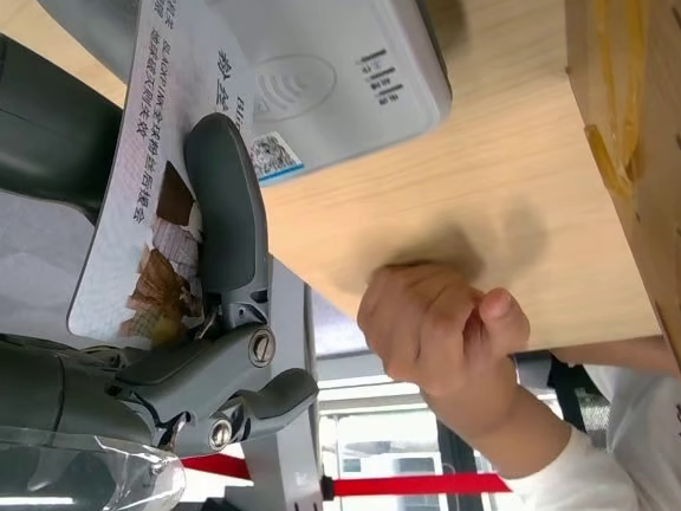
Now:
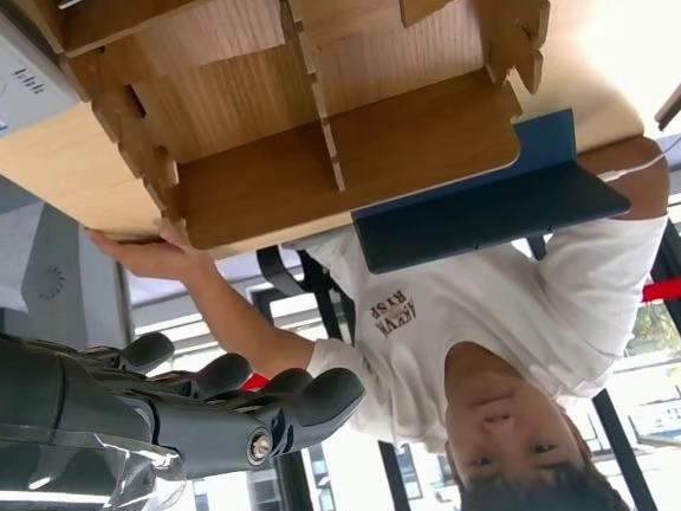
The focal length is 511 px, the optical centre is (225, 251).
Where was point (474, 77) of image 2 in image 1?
out of view
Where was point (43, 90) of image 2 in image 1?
[397, 97]
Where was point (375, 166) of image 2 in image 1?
out of view
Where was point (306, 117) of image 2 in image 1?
out of view
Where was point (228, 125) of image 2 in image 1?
out of view
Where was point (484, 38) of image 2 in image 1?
out of view
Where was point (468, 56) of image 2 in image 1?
out of view
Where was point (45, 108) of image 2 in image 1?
[385, 131]
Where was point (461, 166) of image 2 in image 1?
out of view
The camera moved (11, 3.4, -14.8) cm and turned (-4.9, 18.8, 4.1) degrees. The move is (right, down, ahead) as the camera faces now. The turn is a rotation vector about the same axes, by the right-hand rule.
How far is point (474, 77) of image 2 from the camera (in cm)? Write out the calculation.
Match in image 1: out of view, so can't triangulate
Depth ≈ 28.8 cm
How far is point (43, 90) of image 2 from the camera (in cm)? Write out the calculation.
Match in image 1: (397, 97)
Lens distortion: small
With the camera's turn undone = (397, 97) rotated by (4.9, -18.8, -4.1) degrees = (213, 51)
Disparity in x = 213 - 43 = 170 px
Pixels from centre = 213 - 225 = -12 px
Depth = (focal length × move right - pixels from centre × move ahead) / disparity = (511 × 11 - (-12) × (-14.8)) / 170 = (5621 - 177.6) / 170 = 5443.4 / 170 = 32.0 cm
